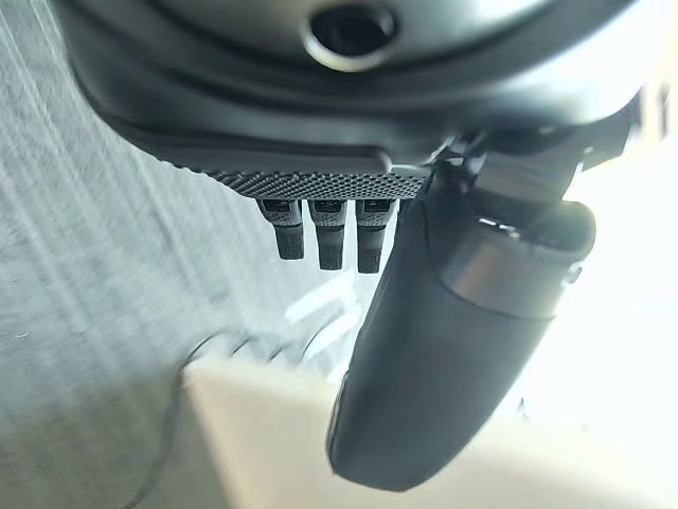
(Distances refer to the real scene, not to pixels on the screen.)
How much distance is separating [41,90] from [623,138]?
74.8cm

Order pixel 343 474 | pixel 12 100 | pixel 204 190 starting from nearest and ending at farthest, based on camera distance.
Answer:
pixel 343 474 → pixel 12 100 → pixel 204 190

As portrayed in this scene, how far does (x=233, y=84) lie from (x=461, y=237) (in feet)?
0.156

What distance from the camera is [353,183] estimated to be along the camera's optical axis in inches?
3.46

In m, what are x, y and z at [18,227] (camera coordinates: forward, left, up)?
(0.503, 0.531, 0.058)

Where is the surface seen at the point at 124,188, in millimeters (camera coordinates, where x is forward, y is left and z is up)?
(586, 417, 139)

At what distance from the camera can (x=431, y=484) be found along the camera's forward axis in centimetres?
26.4

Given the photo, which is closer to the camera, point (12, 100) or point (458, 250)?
point (458, 250)

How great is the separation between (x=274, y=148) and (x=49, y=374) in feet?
2.349

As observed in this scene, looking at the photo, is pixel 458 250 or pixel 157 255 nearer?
pixel 458 250

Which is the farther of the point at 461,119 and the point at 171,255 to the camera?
the point at 171,255

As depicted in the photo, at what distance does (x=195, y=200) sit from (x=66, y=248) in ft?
0.749

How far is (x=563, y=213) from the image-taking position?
0.062m

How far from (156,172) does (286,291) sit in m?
0.393

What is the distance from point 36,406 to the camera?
0.520m

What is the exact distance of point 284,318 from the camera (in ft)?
2.791

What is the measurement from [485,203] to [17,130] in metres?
0.726

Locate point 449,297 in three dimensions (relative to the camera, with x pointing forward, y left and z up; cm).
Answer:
(7.0, -2.1, -0.7)

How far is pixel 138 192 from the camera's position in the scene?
60.0 cm

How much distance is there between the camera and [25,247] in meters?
0.510

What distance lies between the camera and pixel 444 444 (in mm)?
91

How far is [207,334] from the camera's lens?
70.3cm

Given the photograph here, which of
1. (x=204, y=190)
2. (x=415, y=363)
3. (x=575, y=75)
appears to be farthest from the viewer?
(x=204, y=190)
